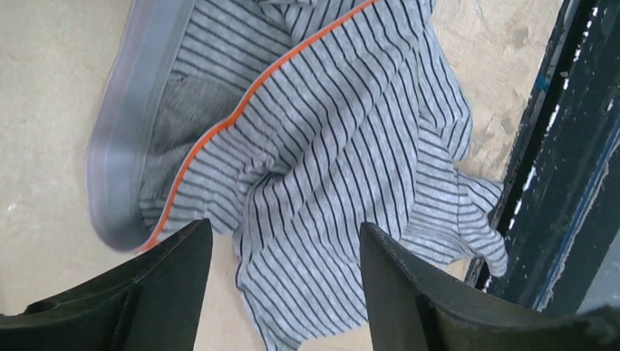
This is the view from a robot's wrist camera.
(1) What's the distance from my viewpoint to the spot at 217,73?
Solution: 19.9cm
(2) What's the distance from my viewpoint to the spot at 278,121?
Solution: 20.1cm
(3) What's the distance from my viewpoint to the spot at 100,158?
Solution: 19.4cm
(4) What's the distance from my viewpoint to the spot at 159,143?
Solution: 20.0cm
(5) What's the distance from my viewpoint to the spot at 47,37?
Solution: 17.2cm
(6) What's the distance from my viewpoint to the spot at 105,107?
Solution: 18.9cm
